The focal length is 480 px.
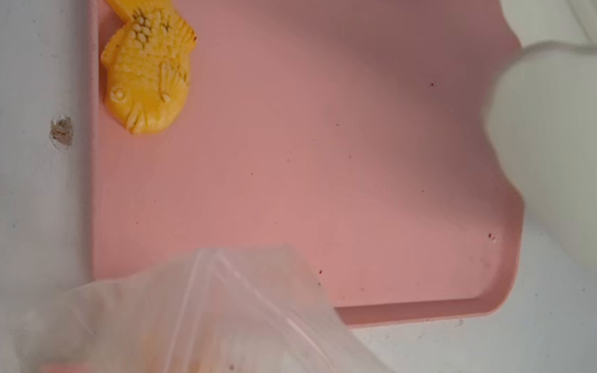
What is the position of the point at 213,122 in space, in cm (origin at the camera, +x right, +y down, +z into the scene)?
(-4.2, -2.8, 24.3)

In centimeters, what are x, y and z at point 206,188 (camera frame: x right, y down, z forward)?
(-4.5, 0.1, 23.9)

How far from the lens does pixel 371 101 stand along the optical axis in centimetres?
31.2

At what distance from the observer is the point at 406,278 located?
0.33 m

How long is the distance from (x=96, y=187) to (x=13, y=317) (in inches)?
2.51

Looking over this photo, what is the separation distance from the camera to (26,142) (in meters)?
0.19

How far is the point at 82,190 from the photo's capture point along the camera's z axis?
0.655 feet

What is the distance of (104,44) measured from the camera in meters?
0.21

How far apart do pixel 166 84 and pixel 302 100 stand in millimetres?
88

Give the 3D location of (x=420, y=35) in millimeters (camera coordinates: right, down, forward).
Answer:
(68, -81, 340)

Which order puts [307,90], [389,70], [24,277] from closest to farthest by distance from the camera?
[24,277], [307,90], [389,70]

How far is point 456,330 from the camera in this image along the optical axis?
368 mm

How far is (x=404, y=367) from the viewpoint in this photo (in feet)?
1.09

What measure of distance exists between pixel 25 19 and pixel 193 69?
0.251 ft

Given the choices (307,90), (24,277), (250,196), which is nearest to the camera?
(24,277)

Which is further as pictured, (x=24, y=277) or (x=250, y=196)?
(x=250, y=196)

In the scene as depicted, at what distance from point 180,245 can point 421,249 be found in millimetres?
175

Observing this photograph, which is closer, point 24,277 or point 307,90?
point 24,277

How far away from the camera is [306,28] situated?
0.28 metres

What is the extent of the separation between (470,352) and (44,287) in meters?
0.31

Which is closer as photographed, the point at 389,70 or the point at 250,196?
the point at 250,196

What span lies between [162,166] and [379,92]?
0.15 metres

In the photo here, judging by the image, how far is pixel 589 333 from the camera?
0.49 metres
